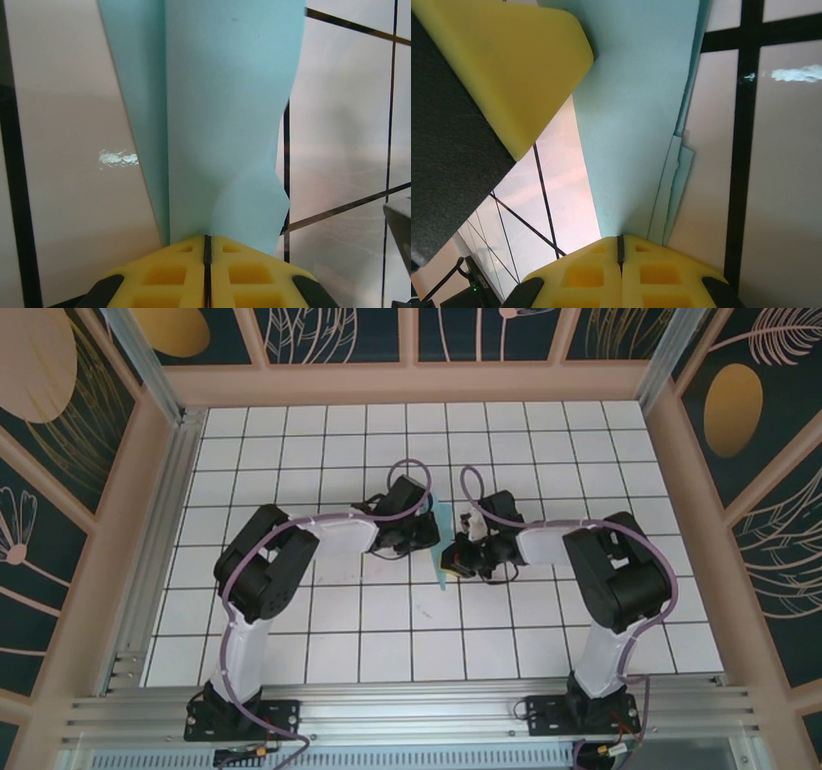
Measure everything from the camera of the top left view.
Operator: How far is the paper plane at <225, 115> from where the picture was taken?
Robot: It's roughly 9.4 centimeters from the lens.
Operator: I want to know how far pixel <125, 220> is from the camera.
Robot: The camera is 8.0 centimeters from pixel <125, 220>.
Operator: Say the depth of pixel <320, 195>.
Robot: About 13.2 centimeters.
